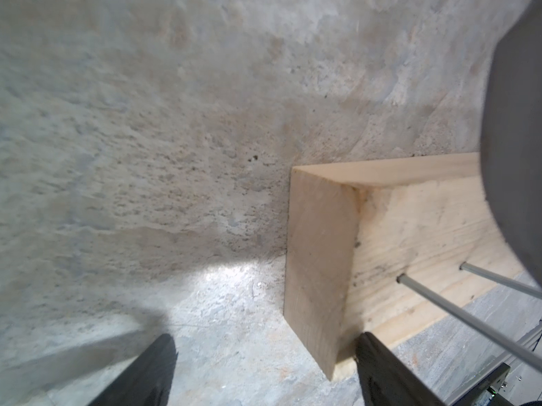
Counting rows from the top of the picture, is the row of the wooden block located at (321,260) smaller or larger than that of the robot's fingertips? smaller
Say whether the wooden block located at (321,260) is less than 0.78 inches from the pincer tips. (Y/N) N
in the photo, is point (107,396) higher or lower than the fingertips lower
